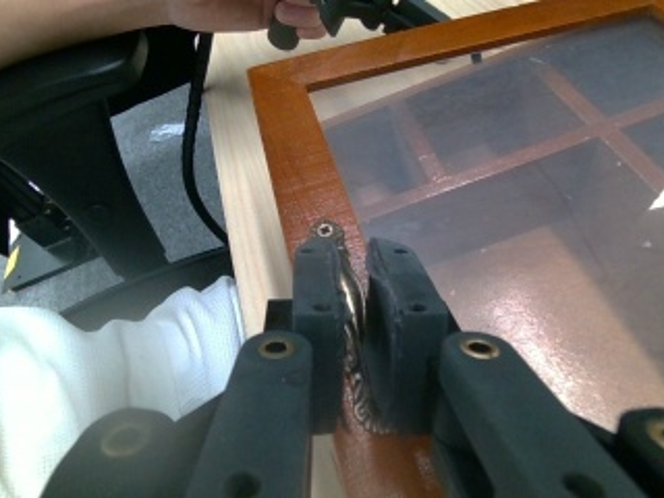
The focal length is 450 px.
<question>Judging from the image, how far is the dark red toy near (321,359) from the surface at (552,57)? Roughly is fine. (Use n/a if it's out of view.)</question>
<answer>n/a</answer>
<question>What's the z-distance of the surface at (104,90) from the camera? Roughly is fine.</question>
<answer>12 inches</answer>
<question>Give a pixel on a white sleeve, and its distance along the optical axis in inches. (Use n/a if it's out of view.)</question>
<answer>(81,353), 11 inches</answer>
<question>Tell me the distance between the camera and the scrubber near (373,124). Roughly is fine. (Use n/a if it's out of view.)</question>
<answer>n/a</answer>
